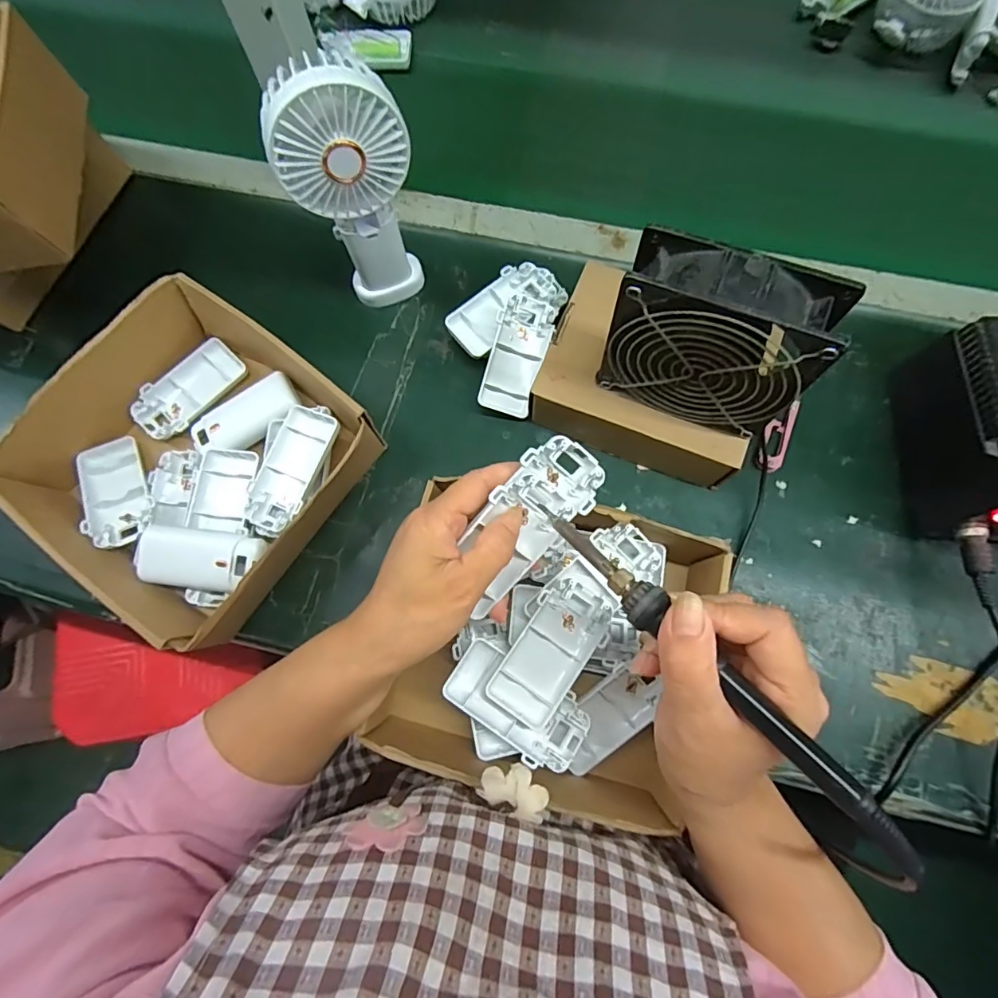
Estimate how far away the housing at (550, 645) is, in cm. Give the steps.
Edge pixels: (592, 575), (508, 715)
True size across the view ≈ 10.9 cm
Apparent size = √((592 − 508)² + (715 − 575)²) = 163 px
Focal length ≈ 510 px
Distance from the camera = focal length × true size / apparent size = 510 × 10.9 / 163 = 34.1 cm
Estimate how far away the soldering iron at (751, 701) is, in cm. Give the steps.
Edge pixels: (538, 505), (908, 892)
True size across the view ≈ 24.5 cm
Apparent size = √((908 − 538)² + (892 − 505)²) = 535 px
Distance from the camera = focal length × true size / apparent size = 510 × 24.5 / 535 = 23.4 cm
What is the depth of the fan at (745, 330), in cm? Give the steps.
Edge pixels: (620, 285), (844, 353)
True size across the view ≈ 14.7 cm
Apparent size = √((844 − 620)² + (353 − 285)²) = 234 px
Distance from the camera = focal length × true size / apparent size = 510 × 14.7 / 234 = 32.0 cm
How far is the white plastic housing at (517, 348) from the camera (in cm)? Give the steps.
Edge pixels: (536, 298), (500, 413)
True size across the view ≈ 10.1 cm
Apparent size = √((536 − 500)² + (413 − 298)²) = 121 px
Distance from the camera = focal length × true size / apparent size = 510 × 10.1 / 121 = 42.6 cm
